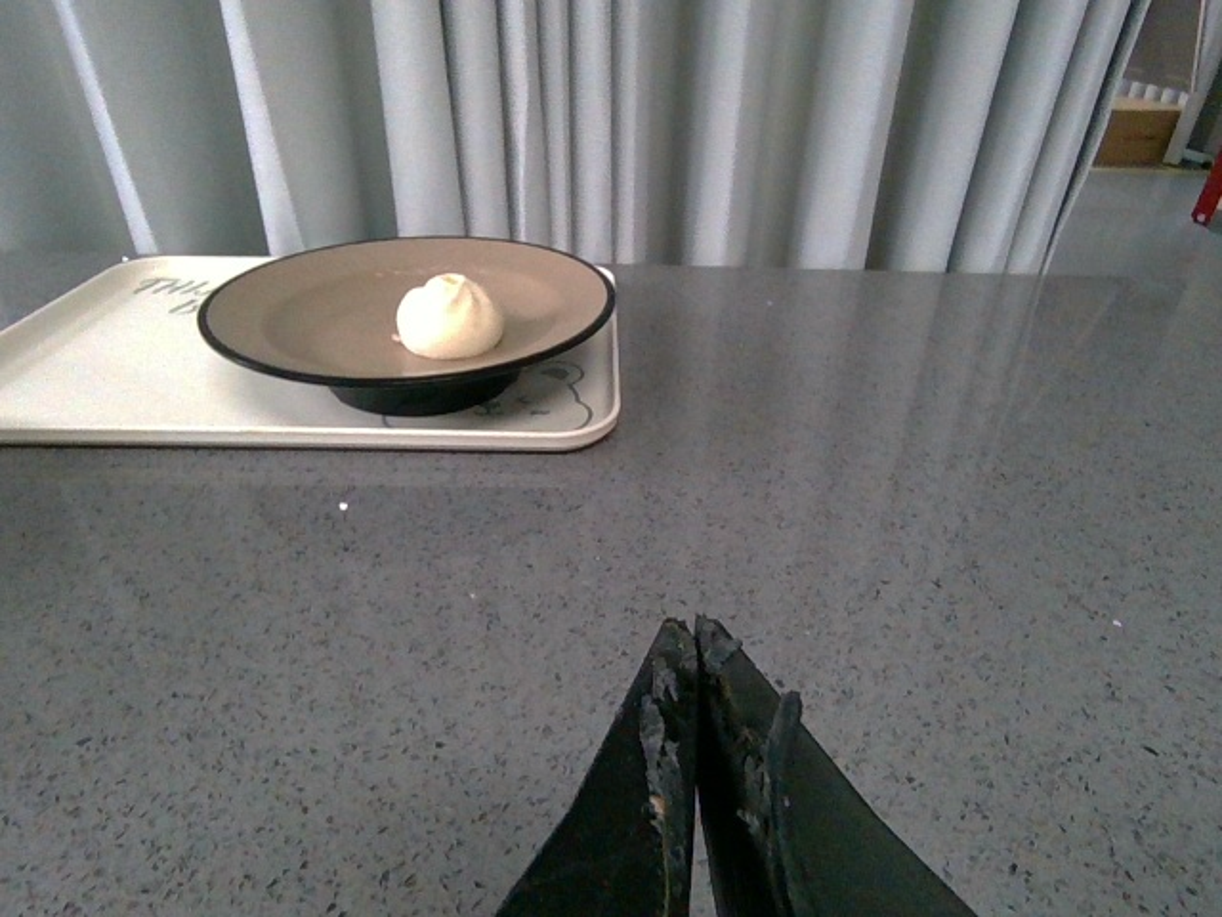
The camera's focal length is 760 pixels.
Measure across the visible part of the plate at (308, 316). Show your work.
True span ≈ 20.6 cm
Edges: (199, 325), (600, 325)
Apparent span = 600 - 199 = 401 px
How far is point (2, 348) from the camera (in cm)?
46.0
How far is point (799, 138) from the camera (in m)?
0.632
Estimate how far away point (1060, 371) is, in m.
0.495
